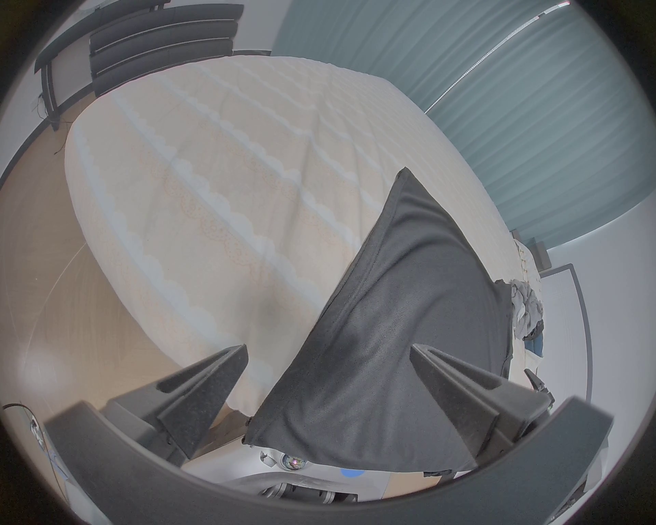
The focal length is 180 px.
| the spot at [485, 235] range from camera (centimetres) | 48.1 |
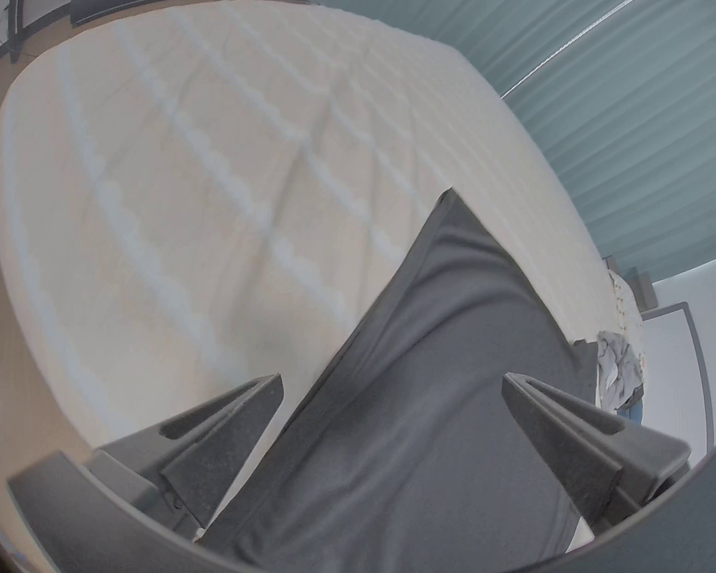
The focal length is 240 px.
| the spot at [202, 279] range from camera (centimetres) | 13.9 |
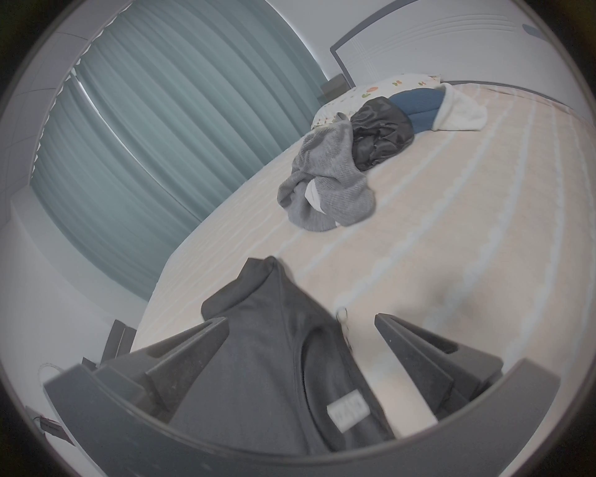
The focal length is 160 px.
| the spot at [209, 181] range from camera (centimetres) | 125.0 |
